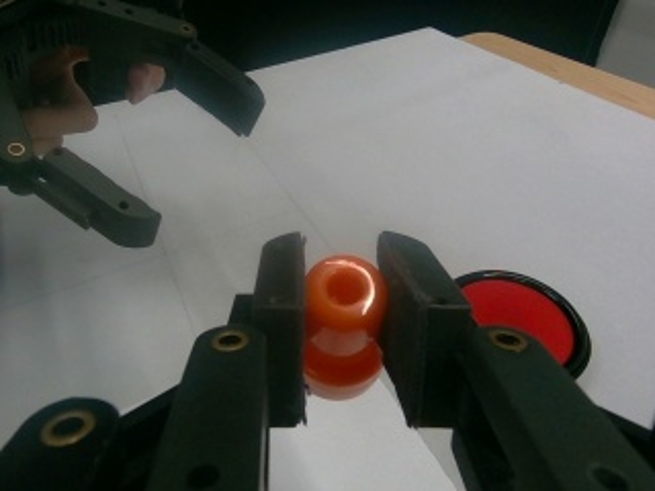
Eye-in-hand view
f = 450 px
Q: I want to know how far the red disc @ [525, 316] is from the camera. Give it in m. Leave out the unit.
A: 0.216
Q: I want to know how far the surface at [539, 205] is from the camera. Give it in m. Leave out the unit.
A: 0.296
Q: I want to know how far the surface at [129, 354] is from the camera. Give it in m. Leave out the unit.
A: 0.219
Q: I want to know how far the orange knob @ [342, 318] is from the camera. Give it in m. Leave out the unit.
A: 0.090
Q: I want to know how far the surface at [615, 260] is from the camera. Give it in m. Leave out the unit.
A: 0.257
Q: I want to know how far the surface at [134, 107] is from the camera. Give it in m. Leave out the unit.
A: 0.427
